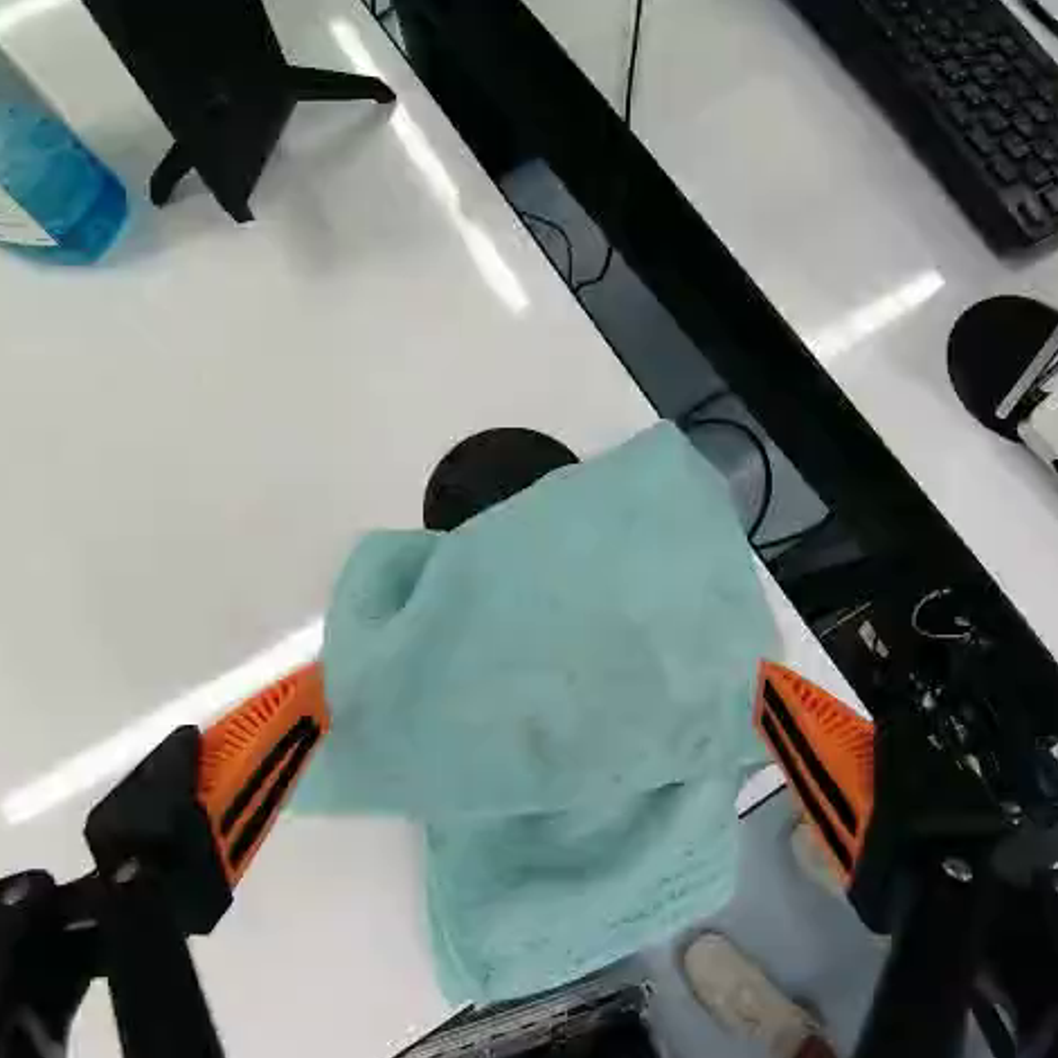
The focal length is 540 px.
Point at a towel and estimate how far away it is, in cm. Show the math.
Position in the image: (568, 651)
Edges: (462, 524), (622, 954)
Apparent span = √((622 - 462)² + (954 - 524)²) = 459 px
Actual span ≈ 19.6 cm
Depth = focal length · actual span / apparent span = 540 · 19.6 / 459 = 23.1 cm
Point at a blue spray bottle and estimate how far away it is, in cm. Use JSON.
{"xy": [55, 187], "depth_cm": 26.4}
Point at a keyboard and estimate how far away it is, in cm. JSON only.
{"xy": [984, 109], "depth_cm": 29.7}
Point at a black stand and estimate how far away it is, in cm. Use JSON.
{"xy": [221, 86], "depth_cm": 22.3}
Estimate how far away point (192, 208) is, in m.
0.31
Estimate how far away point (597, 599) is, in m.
0.24
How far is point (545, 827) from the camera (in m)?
0.23
